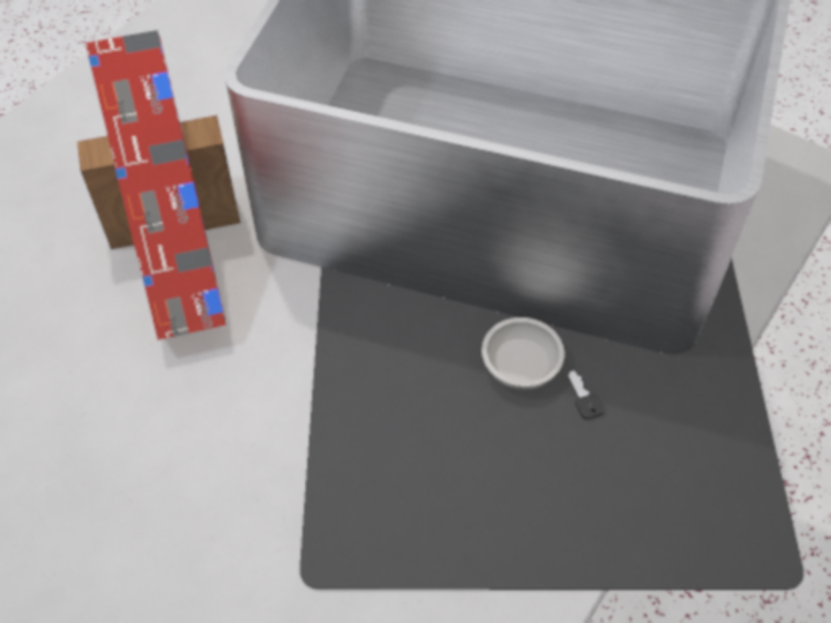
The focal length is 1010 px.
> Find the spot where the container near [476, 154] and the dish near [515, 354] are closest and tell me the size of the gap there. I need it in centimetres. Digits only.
1.2
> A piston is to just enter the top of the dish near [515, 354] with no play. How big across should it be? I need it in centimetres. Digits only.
5.4
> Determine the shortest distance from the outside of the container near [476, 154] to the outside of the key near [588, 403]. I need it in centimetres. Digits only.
3.8
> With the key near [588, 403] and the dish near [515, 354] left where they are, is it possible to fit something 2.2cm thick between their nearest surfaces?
No.
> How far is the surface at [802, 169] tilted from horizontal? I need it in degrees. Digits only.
0
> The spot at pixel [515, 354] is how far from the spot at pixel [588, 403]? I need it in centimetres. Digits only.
6.7
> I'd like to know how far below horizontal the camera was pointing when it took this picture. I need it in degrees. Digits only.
54
